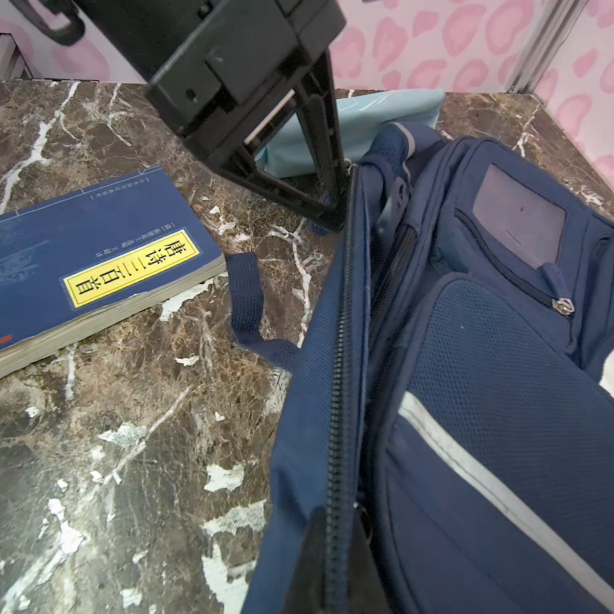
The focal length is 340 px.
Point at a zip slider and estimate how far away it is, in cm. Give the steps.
Position in the image: (550, 269)
Edges: (547, 262), (566, 315)
Size in pixels = √((566 − 547)² + (315 − 262)²) = 56 px
True size ≈ 4.2 cm
Depth = focal length × true size ÷ size in pixels = 340 × 4.2 ÷ 56 = 25.5 cm
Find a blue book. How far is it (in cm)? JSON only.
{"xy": [28, 280], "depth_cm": 24.8}
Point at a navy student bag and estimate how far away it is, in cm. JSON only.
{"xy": [550, 436], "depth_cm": 16.2}
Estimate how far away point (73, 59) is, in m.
0.432
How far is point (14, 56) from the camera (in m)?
0.411
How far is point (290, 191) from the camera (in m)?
0.162
